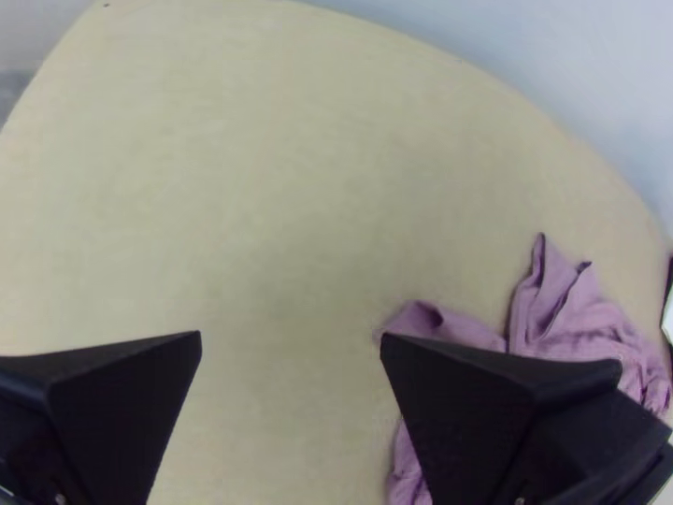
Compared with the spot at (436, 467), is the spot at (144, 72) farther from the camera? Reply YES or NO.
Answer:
YES
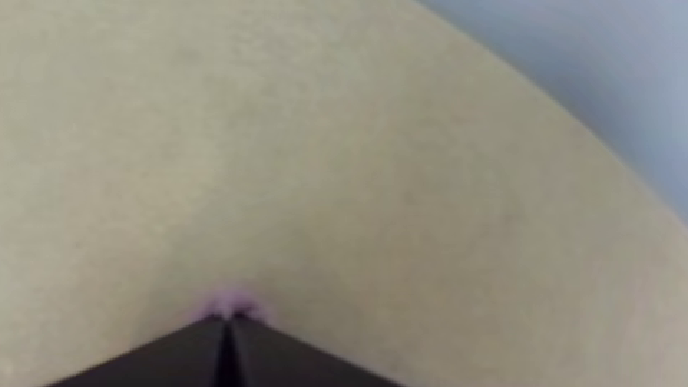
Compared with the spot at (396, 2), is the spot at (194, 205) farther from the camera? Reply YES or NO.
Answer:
NO
